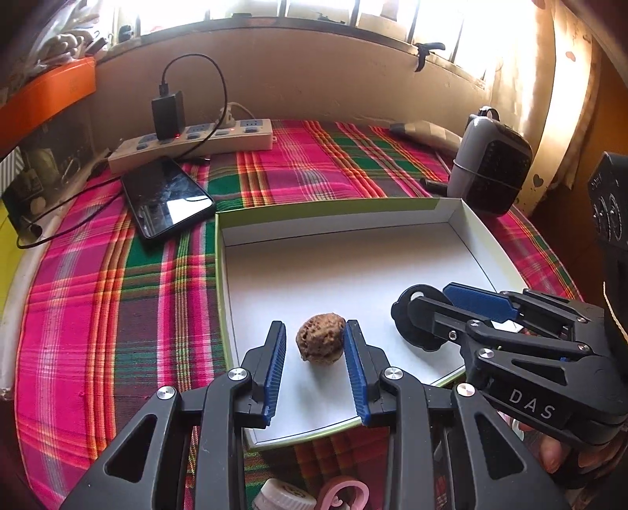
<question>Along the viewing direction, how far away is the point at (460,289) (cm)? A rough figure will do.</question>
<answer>From the viewpoint of this photo, the point at (460,289) is 15 centimeters away.</answer>
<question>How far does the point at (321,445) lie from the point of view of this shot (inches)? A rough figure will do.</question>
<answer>The range from the camera to the point at (321,445) is 4 inches.</answer>
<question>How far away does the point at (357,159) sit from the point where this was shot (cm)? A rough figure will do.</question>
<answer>From the lens, the point at (357,159) is about 32 centimeters away.</answer>
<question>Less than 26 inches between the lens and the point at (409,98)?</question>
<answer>Yes.</answer>
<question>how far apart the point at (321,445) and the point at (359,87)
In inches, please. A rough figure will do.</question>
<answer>The estimated distance from the point at (359,87) to the point at (321,445) is 22 inches.</answer>
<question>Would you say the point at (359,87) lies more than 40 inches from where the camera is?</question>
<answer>No.</answer>
